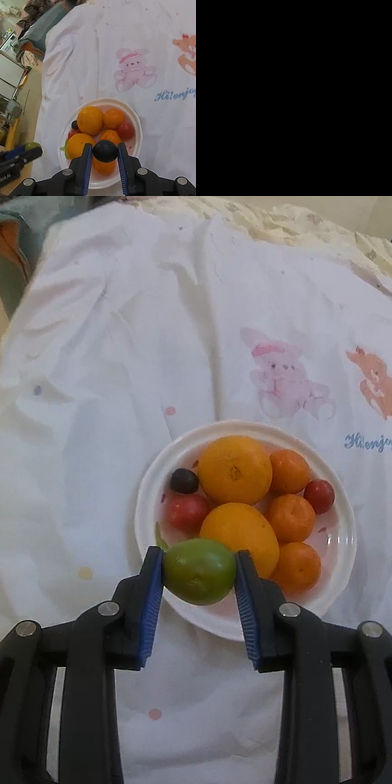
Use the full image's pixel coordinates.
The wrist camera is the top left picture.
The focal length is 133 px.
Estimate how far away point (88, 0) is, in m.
0.613
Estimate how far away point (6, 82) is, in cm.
191.2
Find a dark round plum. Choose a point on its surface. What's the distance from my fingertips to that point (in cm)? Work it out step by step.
Where the fingertips would meet: pixel (106, 150), depth: about 12.9 cm
Dark round plum: pixel (105, 150), depth: about 11.6 cm
Ahead = object depth - fingertip depth = 11.6 - 12.9 = -1.3 cm
Right of the fingertips: about -0.1 cm
Down from the fingertips: about -0.3 cm
Distance = sqrt(ahead^2 + right^2 + down^2) = sqrt((-1.3)^2 + (-0.1)^2 + (-0.3)^2) = 1.3 cm
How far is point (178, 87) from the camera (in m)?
0.232
